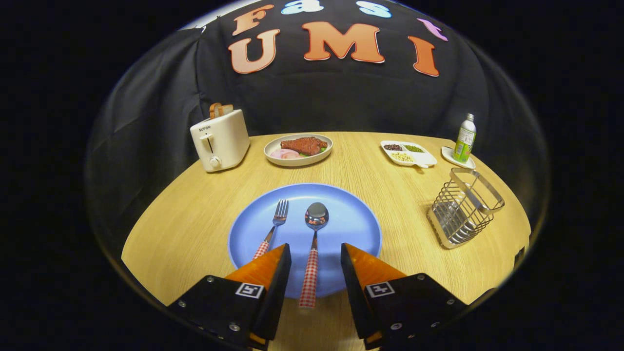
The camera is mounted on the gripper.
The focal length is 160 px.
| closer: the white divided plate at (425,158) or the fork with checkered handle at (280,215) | The fork with checkered handle |
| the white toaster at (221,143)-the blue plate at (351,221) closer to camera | The blue plate |
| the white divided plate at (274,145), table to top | 2.7 cm |
